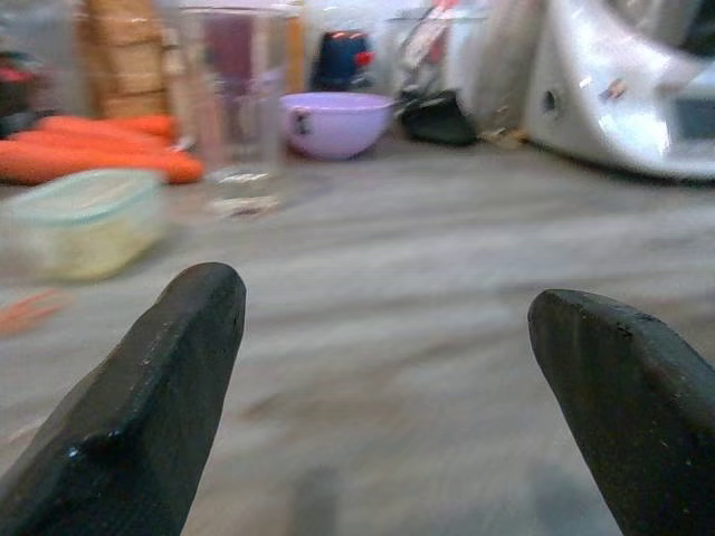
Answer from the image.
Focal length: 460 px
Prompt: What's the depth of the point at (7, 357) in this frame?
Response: 20.7 cm.

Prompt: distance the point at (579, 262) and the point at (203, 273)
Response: 27.9 cm.

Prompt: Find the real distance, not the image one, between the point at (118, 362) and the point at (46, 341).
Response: 19.5 cm.

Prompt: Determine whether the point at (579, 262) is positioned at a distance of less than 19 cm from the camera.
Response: No.

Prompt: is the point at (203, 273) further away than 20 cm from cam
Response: No.

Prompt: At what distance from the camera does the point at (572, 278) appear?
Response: 28.6 cm.

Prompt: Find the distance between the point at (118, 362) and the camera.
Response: 6.5 cm.

